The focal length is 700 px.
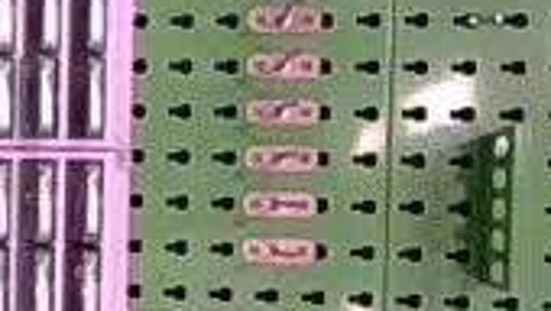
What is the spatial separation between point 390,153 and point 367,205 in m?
0.063

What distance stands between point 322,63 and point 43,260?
1.269 feet

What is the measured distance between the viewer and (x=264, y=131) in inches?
30.63

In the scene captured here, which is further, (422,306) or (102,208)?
(422,306)

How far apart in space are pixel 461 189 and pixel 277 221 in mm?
195

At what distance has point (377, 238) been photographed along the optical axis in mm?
780

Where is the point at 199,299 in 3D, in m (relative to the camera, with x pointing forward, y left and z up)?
(0.755, 0.083, -0.157)

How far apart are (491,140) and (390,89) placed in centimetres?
11.3

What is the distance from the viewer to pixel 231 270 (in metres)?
0.761

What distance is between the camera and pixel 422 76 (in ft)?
2.620

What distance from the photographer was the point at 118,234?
0.674 meters

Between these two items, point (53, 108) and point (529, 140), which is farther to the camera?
point (529, 140)

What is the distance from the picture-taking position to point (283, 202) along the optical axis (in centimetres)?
77.3

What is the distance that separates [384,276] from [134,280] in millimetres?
266

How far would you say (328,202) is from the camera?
0.781 meters

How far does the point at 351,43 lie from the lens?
79.5 cm

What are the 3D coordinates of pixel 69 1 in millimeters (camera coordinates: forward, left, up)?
(619, 184, 139)

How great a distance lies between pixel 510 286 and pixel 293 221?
0.215 m

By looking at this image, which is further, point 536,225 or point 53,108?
point 536,225

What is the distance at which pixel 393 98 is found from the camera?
794 mm

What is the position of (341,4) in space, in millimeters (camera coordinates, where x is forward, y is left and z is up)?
(797, -65, 159)
